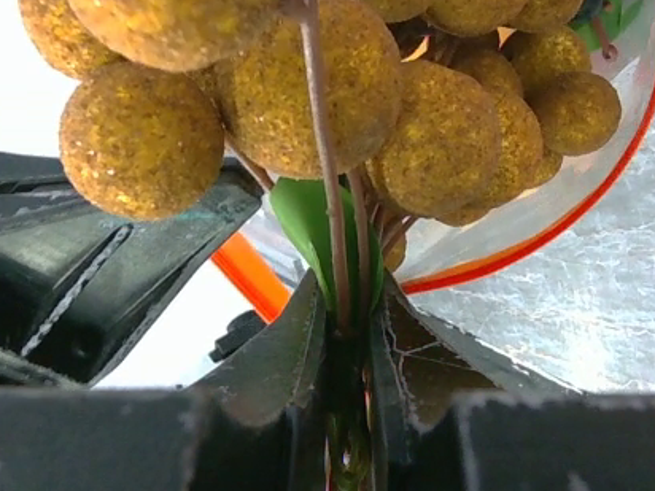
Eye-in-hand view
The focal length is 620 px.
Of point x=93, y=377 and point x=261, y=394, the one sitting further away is point x=93, y=377.
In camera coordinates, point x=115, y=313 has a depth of 18.8 centimeters.
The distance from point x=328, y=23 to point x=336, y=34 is 0.2 centimeters.
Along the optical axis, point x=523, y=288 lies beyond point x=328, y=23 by 33.1 centimeters.
